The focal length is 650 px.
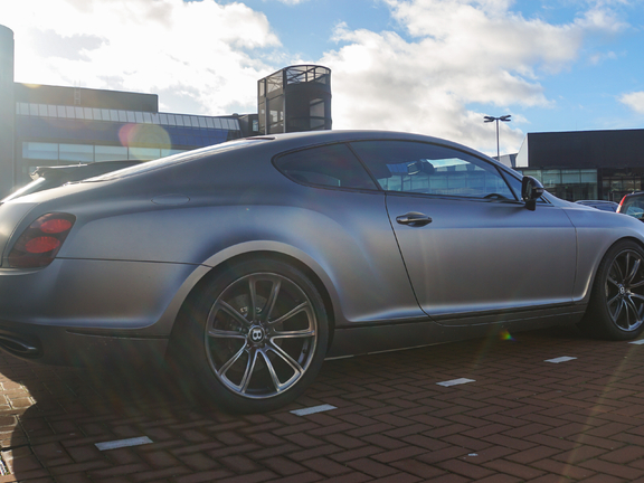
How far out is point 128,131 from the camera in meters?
59.1

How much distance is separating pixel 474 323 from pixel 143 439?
7.05ft

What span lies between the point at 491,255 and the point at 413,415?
1304mm

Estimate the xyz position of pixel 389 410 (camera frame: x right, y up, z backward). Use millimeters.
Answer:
(351, -879, -3348)

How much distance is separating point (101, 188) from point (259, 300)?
37.2 inches

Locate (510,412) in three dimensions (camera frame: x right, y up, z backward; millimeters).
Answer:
(964, -872, -3297)

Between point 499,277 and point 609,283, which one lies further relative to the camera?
point 609,283

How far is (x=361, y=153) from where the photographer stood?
3.86 meters

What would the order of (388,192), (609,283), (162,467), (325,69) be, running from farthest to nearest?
(325,69) → (609,283) → (388,192) → (162,467)

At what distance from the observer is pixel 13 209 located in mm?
3164

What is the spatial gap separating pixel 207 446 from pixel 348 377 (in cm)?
143

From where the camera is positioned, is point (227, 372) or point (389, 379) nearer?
point (227, 372)

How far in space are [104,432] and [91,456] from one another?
12.9 inches

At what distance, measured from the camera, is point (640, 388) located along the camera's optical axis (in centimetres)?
373

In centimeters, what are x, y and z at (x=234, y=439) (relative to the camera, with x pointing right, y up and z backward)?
(-40, -90, -293)

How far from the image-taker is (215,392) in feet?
10.3

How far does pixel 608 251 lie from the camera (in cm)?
501

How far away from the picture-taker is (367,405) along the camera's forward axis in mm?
3457

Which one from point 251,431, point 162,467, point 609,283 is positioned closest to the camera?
point 162,467

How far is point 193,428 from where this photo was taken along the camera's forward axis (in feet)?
10.1

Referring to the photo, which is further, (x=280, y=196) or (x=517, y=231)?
(x=517, y=231)

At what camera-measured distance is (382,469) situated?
2.55 meters

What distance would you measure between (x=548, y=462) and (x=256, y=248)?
1.61 meters
